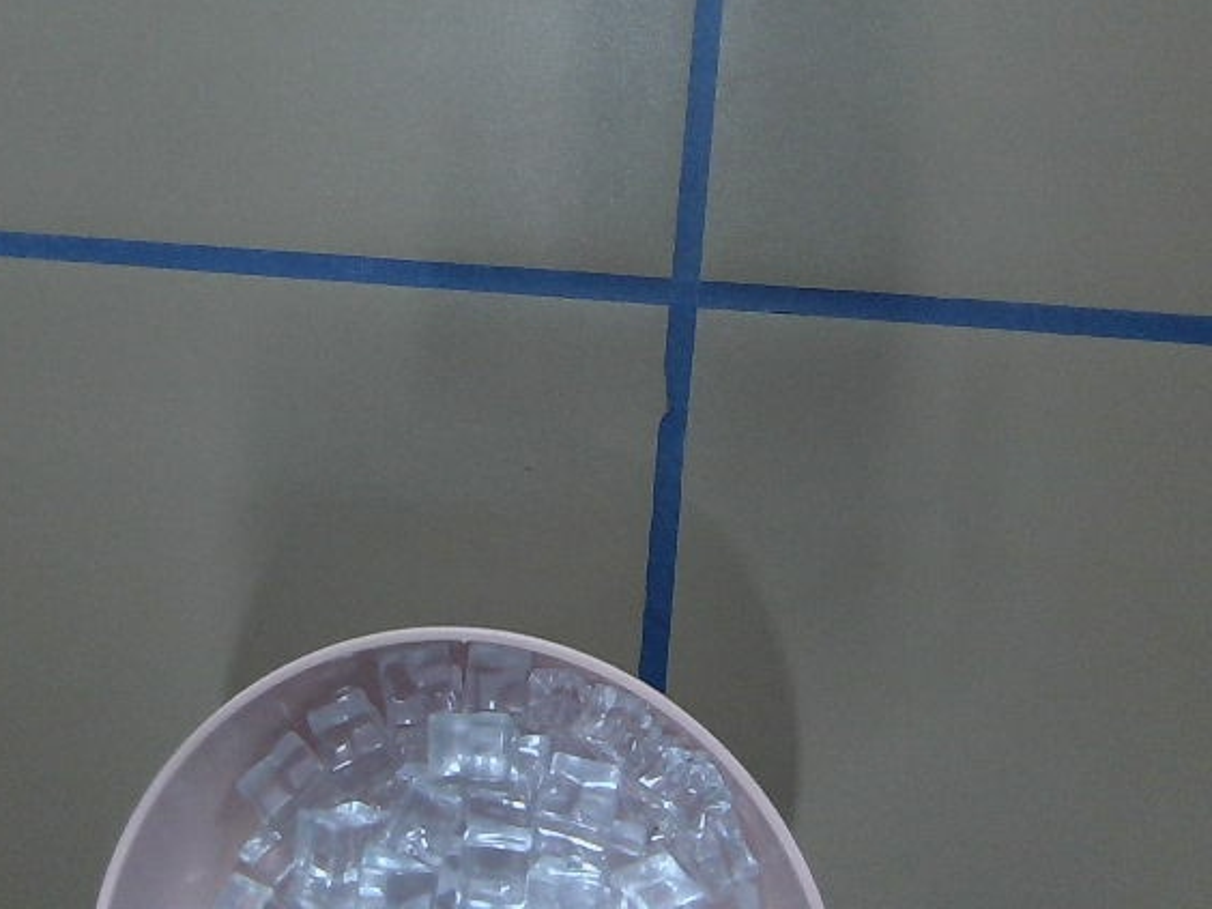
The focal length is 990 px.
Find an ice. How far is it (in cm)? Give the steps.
Pixel: (469, 742)
Endpoints: (428, 746), (512, 746)
Apparent size = 512 - 428 = 84 px
Real size ≈ 2.5 cm
Distance from the camera = focal length · real size / apparent size = 990 · 2.5 / 84 = 29.5 cm
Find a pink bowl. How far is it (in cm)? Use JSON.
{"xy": [188, 828], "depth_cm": 29.5}
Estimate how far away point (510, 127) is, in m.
0.372
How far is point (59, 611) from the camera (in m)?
0.377
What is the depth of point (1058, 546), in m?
0.346
